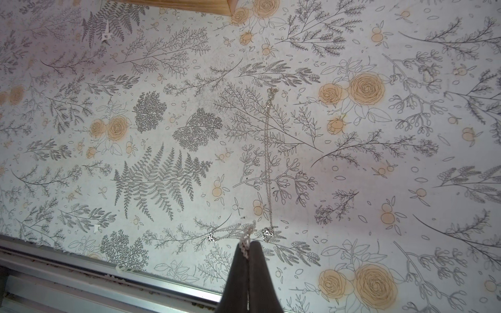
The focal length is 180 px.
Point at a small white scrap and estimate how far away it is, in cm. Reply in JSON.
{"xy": [107, 35], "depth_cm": 32.2}
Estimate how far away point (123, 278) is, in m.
0.24
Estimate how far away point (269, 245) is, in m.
0.21
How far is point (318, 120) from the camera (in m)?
0.23
